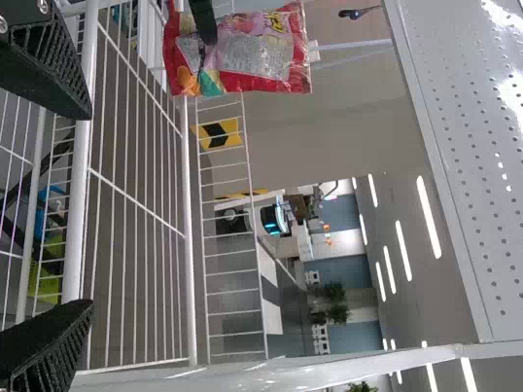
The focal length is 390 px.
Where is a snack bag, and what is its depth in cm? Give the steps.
Pixel: (260, 53)
Edge pixels: (163, 48), (307, 48)
Size in the image = 307 - 163 = 144 px
True size ~ 21.0 cm
Distance = focal length * true size / size in the image = 390 * 21.0 / 144 = 56.9 cm
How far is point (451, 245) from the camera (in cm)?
47.0
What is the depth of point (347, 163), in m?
2.18
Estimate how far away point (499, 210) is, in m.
0.47
